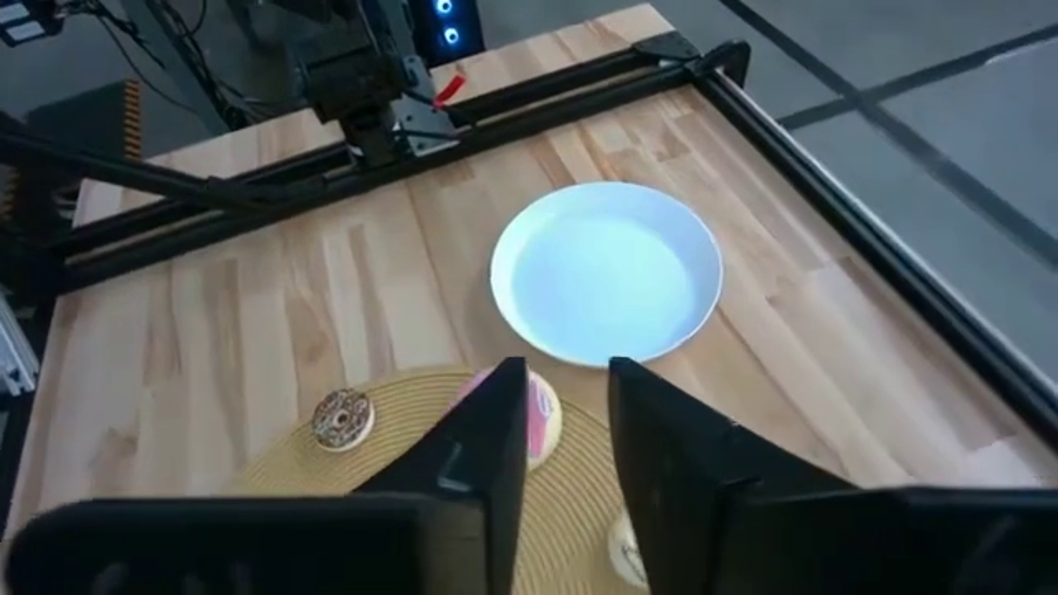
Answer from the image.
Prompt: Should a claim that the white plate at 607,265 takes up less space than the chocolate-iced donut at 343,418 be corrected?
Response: Yes

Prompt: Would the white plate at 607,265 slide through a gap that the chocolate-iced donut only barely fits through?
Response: No

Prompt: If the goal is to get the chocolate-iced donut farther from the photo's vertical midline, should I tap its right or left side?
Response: Right

